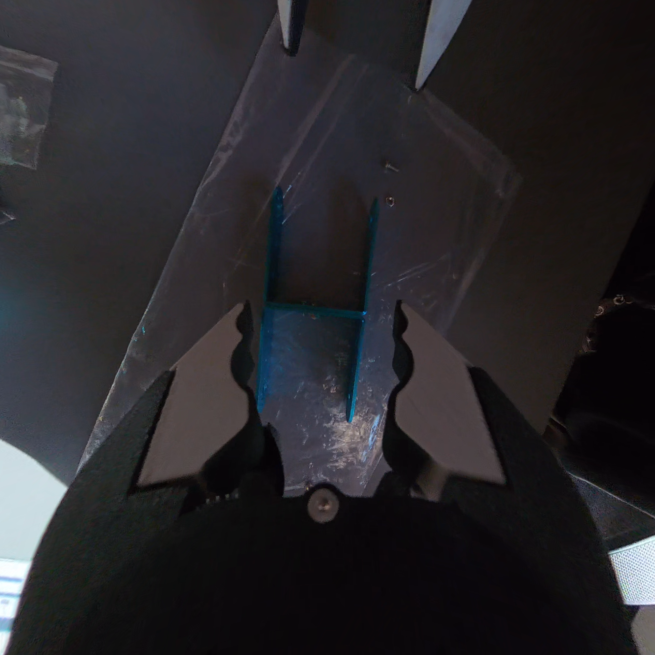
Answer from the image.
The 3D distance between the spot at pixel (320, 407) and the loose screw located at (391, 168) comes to 15.3 cm.
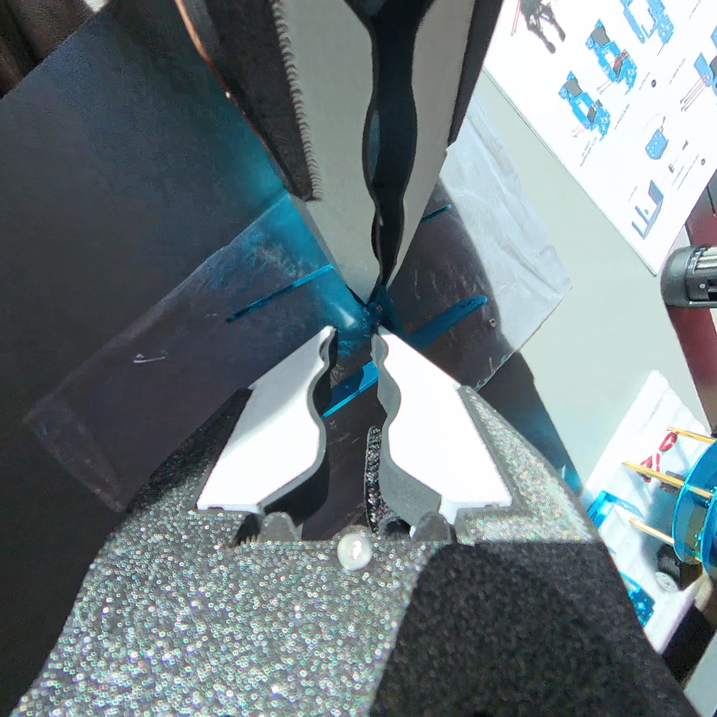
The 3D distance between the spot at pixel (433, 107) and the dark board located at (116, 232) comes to 14.1 cm.
